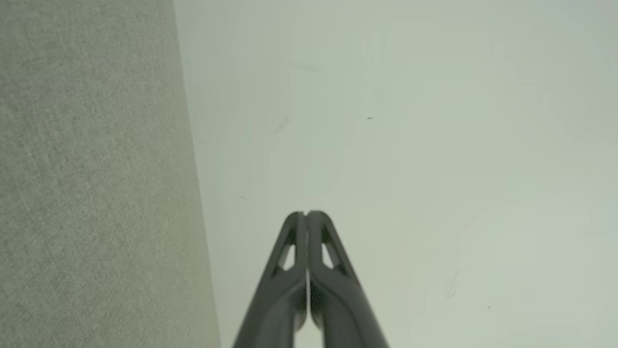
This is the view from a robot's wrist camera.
From the viewpoint of this photo, point (38, 316) is 14.9 cm away.
The estimated depth of point (370, 247) from the camera is 75.9 cm.
Between point (399, 41) and point (484, 218), the distance is 38.0 cm.
Of the two, point (60, 302) and point (589, 20), the one nearest the camera is point (60, 302).
Comparing point (221, 87) with point (484, 218), the object at greater depth is point (484, 218).
A straight line from point (38, 316) to point (60, 302) would be 1.4 cm long.
The distance separating point (370, 247) and point (589, 20) is roughly 53.4 cm.
